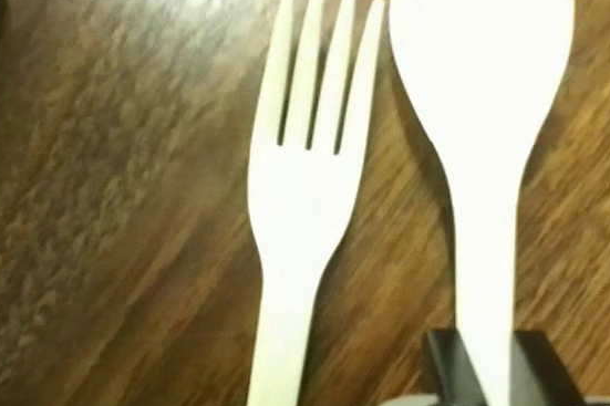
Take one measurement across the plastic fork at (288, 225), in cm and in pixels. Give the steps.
Real size ≈ 2.1 cm
Opposite edges: (249, 220), (344, 234)
Size in pixels = sqrt((344 - 249)^2 + (234 - 220)^2) = 96 px
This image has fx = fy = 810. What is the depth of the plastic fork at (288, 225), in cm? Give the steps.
Distance from the camera = focal length * real size / size in pixels = 810 * 2.1 / 96 = 17.7 cm
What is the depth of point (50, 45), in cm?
17.4
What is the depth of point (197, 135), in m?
0.18
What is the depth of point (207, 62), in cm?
17.8
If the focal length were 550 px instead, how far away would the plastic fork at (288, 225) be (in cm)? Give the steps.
Distance from the camera = focal length * real size / size in pixels = 550 * 2.1 / 96 = 12.0 cm
